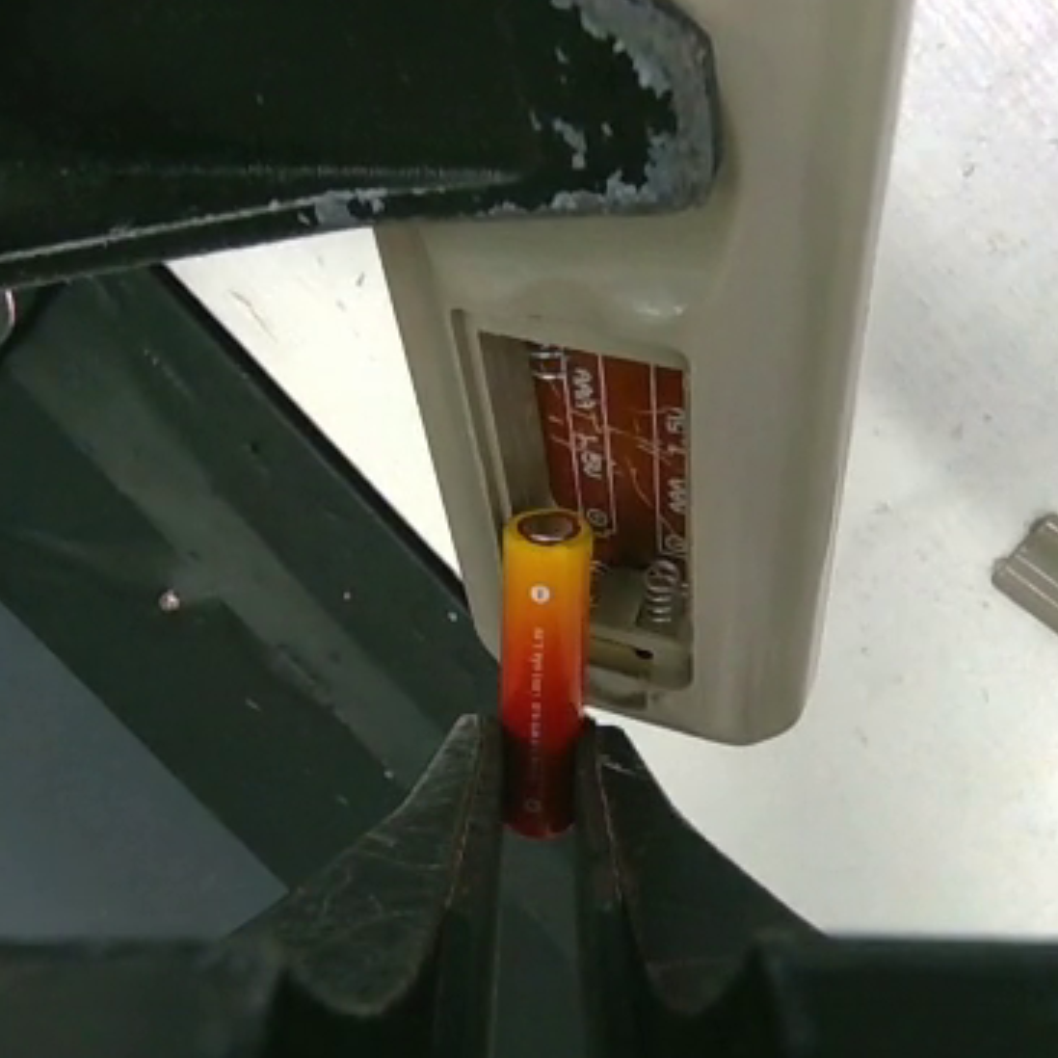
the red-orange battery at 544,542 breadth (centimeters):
1.0
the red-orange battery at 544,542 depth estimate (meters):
0.125
